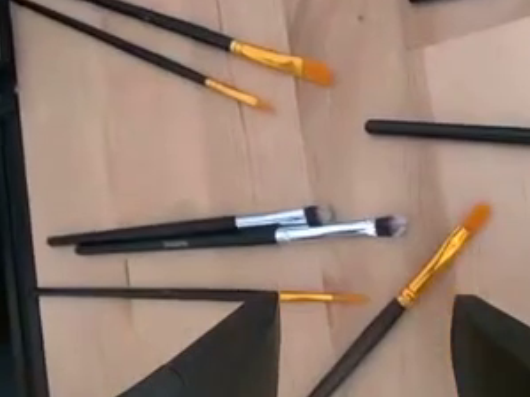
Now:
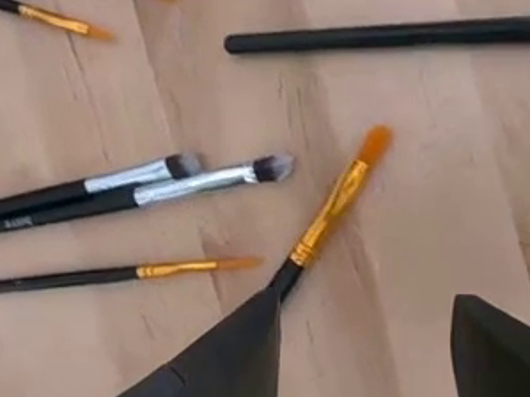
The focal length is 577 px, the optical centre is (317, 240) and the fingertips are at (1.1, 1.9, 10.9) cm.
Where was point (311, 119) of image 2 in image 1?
[426, 191]
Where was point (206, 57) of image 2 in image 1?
[347, 133]
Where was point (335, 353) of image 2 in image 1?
[423, 383]
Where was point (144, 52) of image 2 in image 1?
[298, 123]
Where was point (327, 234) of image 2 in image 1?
[428, 284]
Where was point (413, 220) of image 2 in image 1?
[502, 281]
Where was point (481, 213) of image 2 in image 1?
out of view
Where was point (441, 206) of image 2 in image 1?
[526, 272]
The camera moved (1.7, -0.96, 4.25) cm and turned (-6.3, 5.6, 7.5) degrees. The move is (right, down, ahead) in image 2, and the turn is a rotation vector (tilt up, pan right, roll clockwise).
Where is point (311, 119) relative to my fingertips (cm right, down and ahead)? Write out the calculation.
In image 1: (426, 191)
Lens distortion: small
Corrected for the turn = (426, 191) rotated by (6.3, -5.6, -7.5) degrees = (358, 117)
Parallax in x = 358 - 311 = 47 px
Pixels from centre = 358 - 317 = 41 px
Depth = (focal length * move right - pixels from centre * move ahead) / parallax = (577 * 1.7 - 41 * 4.25) / 47 = (980.9 - 174.25) / 47 = 806.65 / 47 = 17.2 cm
Right of the camera = (x - centre x) * depth / focal length = (311 - 317) * 17.2 / 577 = -0.2 cm
Down from the camera = (y - centre y) * depth / focal length = (119 - 240) * 17.2 / 577 = -3.6 cm
From the fingertips = (right, down, depth) - fingertips = (-0.2, -3.6, 17.2) - (1.1, 1.9, 10.9) = (-1.3, -5.5, 6.3) cm
Between the fingers? no
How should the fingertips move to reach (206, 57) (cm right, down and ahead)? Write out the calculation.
In image 1: (347, 133)
Lens distortion: small
Corrected for the turn = (347, 133) rotated by (6.3, -5.6, -7.5) degrees = (272, 66)
Parallax in x = 272 - 206 = 66 px
Pixels from centre = 272 - 317 = -45 px
Depth = (focal length * move right - pixels from centre * move ahead) / parallax = (577 * 1.7 - (-45) * 4.25) / 66 = (980.9 - (-191.25)) / 66 = 1172.15 / 66 = 17.8 cm
Right of the camera = (x - centre x) * depth / focal length = (206 - 317) * 17.8 / 577 = -3.4 cm
Down from the camera = (y - centre y) * depth / focal length = (57 - 240) * 17.8 / 577 = -5.6 cm
From the fingertips = (right, down, depth) - fingertips = (-3.4, -5.6, 17.8) - (1.1, 1.9, 10.9) = (-4.5, -7.5, 6.9) cm
Between the fingers? no
